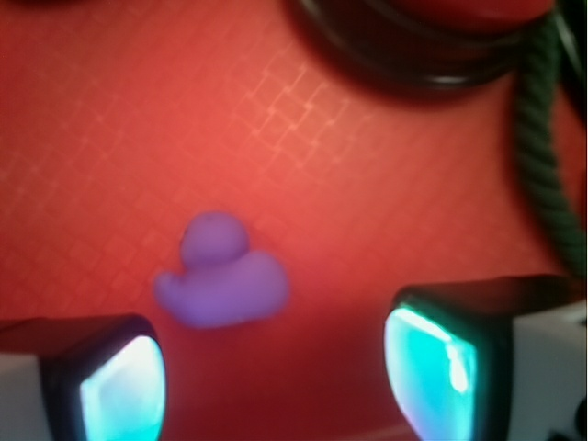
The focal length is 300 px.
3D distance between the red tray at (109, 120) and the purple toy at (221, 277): 6.2 centimeters
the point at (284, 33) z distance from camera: 9.0 centimeters
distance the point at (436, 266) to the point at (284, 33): 8.6 centimeters
